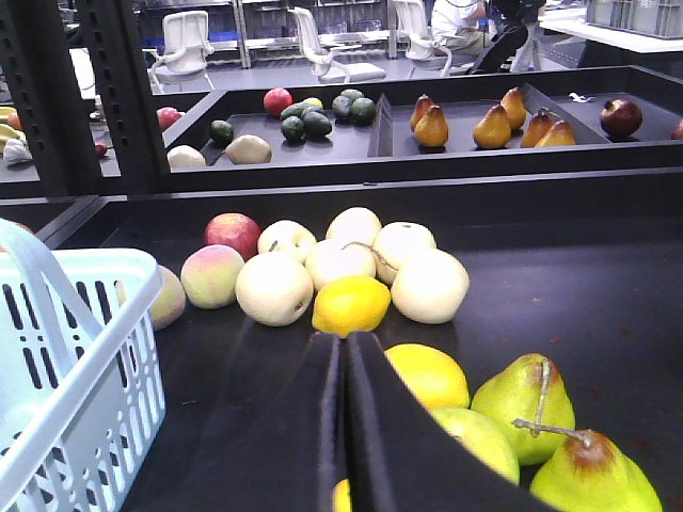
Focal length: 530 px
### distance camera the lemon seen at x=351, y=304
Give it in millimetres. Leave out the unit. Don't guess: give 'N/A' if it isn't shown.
543

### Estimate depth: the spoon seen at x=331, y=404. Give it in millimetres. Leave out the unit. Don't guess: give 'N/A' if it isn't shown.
N/A

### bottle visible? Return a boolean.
false

